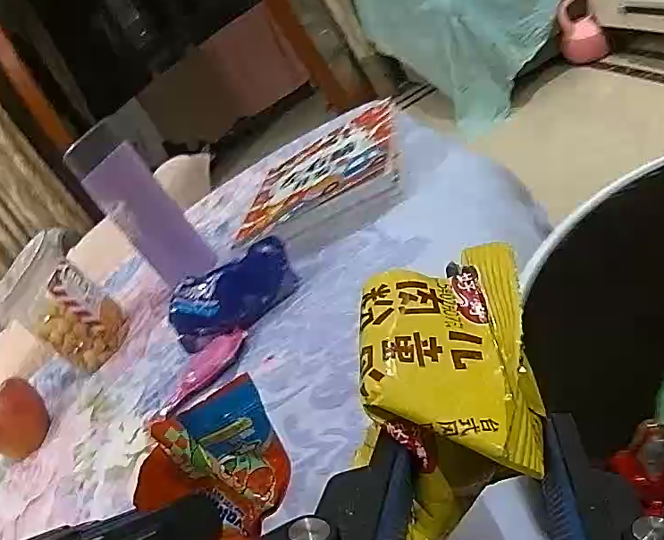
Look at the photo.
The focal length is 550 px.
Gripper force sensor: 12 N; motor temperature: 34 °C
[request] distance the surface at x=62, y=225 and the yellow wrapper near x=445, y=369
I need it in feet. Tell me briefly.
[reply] Approximately 9.9 feet.
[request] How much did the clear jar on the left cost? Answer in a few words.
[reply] Can't tell from the photo.
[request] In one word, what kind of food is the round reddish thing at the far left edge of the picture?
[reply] Fruit
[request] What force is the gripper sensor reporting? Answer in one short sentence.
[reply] The gripper force sensor reads 12 N.
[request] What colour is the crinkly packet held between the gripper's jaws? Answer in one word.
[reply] Yellow
